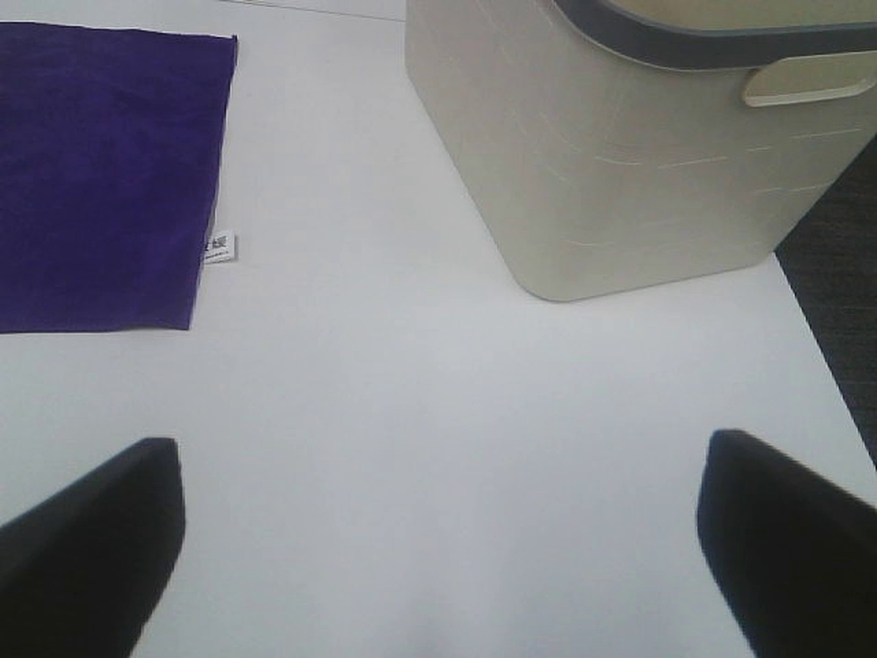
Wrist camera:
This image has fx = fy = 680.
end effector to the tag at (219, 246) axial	0.343 meters.
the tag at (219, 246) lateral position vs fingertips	Left 0.138 meters.
